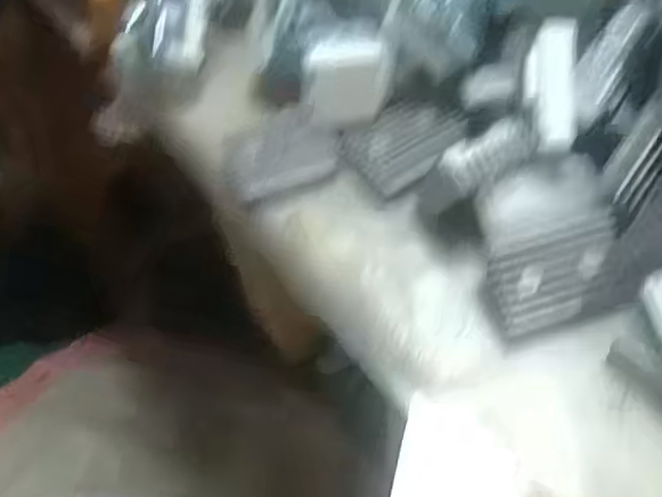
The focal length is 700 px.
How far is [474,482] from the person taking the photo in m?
0.234

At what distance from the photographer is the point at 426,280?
273 mm

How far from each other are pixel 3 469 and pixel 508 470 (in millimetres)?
958

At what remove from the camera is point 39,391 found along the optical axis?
3.344 feet

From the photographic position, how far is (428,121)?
0.972 feet

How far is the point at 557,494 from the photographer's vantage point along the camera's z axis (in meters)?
0.226

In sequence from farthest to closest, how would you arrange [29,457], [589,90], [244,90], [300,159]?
[29,457]
[244,90]
[300,159]
[589,90]

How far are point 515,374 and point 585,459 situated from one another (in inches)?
1.38

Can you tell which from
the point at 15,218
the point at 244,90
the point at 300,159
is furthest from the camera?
the point at 15,218

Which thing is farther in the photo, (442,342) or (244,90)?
(244,90)

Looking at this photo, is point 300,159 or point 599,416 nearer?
point 599,416

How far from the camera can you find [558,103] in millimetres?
252

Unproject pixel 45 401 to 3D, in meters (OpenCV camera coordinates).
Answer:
(-0.405, 0.217, 0.987)

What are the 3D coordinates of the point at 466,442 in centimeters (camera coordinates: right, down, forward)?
(4.6, 6.5, 23.8)

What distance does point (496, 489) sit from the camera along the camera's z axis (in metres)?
0.231

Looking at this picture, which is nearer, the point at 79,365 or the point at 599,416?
the point at 599,416

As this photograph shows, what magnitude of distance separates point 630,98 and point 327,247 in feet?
0.409

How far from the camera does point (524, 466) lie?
0.230 m

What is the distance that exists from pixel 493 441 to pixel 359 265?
0.273 feet

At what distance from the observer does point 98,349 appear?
1047mm

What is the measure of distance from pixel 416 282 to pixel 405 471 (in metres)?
0.071

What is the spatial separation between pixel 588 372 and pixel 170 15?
9.05 inches

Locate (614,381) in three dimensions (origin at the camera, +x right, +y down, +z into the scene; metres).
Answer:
(0.098, 0.046, 0.245)
